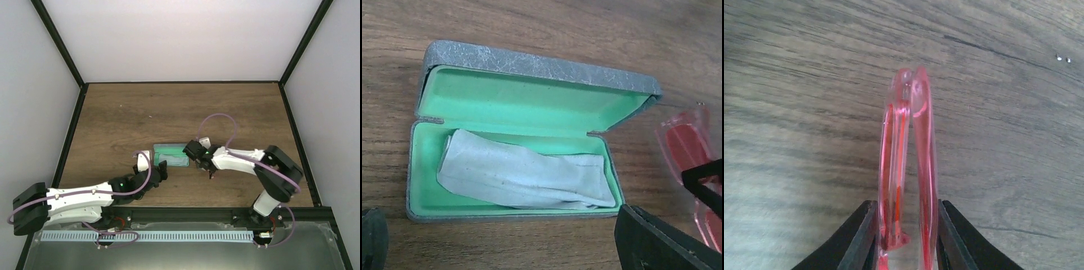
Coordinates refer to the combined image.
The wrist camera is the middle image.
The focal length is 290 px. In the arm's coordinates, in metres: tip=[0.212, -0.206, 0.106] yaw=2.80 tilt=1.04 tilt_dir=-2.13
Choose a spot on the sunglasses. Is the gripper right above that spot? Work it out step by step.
Sunglasses: at (685, 147)
Where the gripper would land: (445, 258)
Gap right in the picture ≈ 0.208 m
Gap up in the picture ≈ 0.096 m
Picture right, in the arm's axes = (cos(yaw), sin(yaw)) = (cos(2.80), sin(2.80)) = (-0.942, 0.335)
Picture up, in the arm's axes = (-sin(yaw), cos(yaw)) = (-0.335, -0.942)
Move = gap right * picture right + gap up * picture up = 0.208 * (-0.942, 0.335) + 0.096 * (-0.335, -0.942) = (-0.228, -0.021) m
Target = tip + move = (0.212, -0.206) + (-0.228, -0.021) = (-0.016, -0.227) m
Length of the move = sqrt((-0.228)^2 + (-0.021)^2) = 0.229 m
Lined up (within 0.02 m)? 0.229 >= 0.02, so no
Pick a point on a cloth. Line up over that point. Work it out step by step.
Cloth: at (519, 175)
Where the gripper would land: (445, 258)
Gap right in the picture ≈ 0.046 m
Gap up in the picture ≈ 0.055 m
Picture right, in the arm's axes = (cos(yaw), sin(yaw)) = (cos(2.80), sin(2.80)) = (-0.942, 0.335)
Picture up, in the arm's axes = (-sin(yaw), cos(yaw)) = (-0.335, -0.942)
Move = gap right * picture right + gap up * picture up = 0.046 * (-0.942, 0.335) + 0.055 * (-0.335, -0.942) = (-0.062, -0.036) m
Target = tip + move = (0.212, -0.206) + (-0.062, -0.036) = (0.150, -0.242) m
Length of the move = sqrt((-0.062)^2 + (-0.036)^2) = 0.072 m
Already lined up (within 0.02 m)? 0.072 >= 0.02, so no
